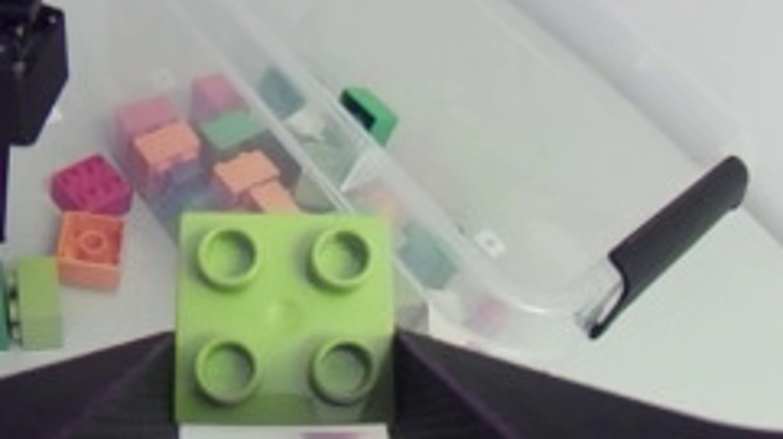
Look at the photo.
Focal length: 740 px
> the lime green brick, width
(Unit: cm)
roughly 3.1 centimetres
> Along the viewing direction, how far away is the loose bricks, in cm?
It's roughly 32.4 centimetres from the lens.
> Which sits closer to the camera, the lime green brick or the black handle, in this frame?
The lime green brick sits closer.
